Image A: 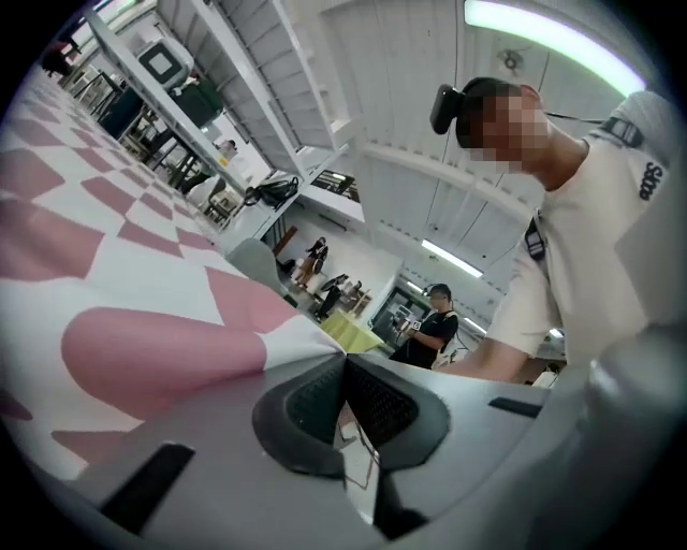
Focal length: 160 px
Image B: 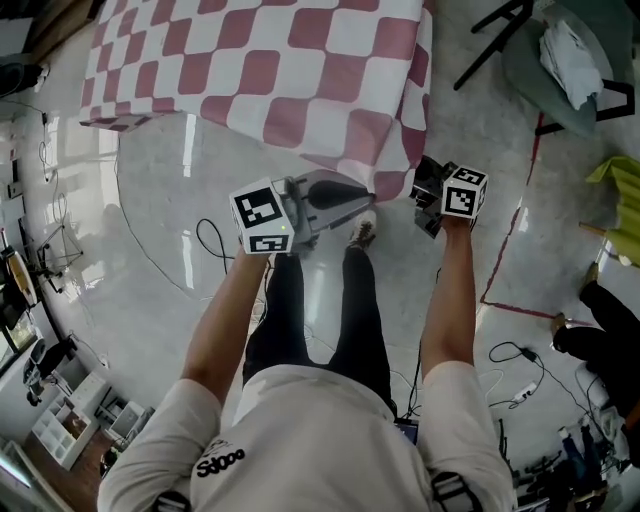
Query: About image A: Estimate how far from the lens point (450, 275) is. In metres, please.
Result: About 3.68 meters from the camera.
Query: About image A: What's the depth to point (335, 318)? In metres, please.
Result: It's roughly 1.40 meters from the lens.
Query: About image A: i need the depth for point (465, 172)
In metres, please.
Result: Roughly 1.52 meters from the viewpoint.
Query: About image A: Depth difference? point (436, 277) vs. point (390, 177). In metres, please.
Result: That's about 1.78 meters.
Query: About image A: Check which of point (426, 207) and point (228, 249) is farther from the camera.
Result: The farther one is point (426, 207).
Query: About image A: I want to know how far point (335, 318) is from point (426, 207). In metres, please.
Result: roughly 2.44 meters
